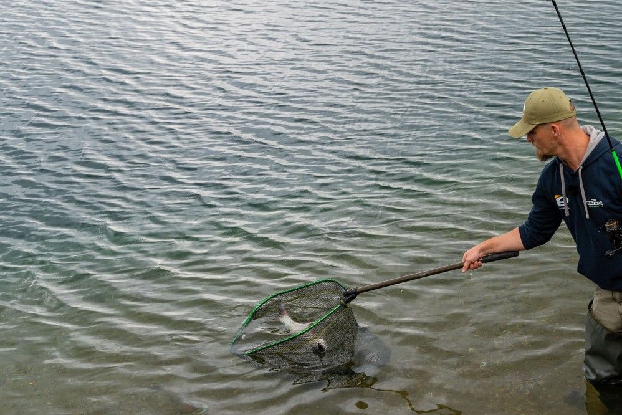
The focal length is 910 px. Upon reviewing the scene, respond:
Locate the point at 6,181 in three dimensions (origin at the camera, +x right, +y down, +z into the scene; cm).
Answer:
(-410, -35, 1277)

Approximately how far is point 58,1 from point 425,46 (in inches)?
417

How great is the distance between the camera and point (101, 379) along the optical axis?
24.9 feet

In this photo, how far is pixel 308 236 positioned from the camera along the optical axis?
31.7ft

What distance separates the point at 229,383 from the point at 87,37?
46.1 ft

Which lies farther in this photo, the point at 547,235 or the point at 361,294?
the point at 361,294

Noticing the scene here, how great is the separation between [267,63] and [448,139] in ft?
18.4

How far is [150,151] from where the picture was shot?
1324 cm

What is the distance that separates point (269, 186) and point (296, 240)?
5.91 feet

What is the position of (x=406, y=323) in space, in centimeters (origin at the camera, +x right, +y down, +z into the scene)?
(81, 98, 768)

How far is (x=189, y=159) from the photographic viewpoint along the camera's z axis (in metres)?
12.7

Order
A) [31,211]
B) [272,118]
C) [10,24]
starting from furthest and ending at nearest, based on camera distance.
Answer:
[10,24]
[272,118]
[31,211]

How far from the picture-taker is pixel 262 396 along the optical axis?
6977 mm

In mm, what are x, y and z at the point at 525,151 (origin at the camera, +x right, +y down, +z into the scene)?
(2657, -702, 11196)

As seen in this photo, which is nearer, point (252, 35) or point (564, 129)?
point (564, 129)

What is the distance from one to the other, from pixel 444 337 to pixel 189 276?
2986mm

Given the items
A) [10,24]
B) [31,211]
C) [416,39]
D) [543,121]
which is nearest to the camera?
[543,121]

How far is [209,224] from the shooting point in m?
10.5

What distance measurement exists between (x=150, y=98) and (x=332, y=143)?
14.3 ft

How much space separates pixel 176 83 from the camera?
16.3 m

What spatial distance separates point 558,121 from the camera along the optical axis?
532 cm

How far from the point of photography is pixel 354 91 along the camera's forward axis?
14552mm

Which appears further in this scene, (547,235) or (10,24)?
(10,24)
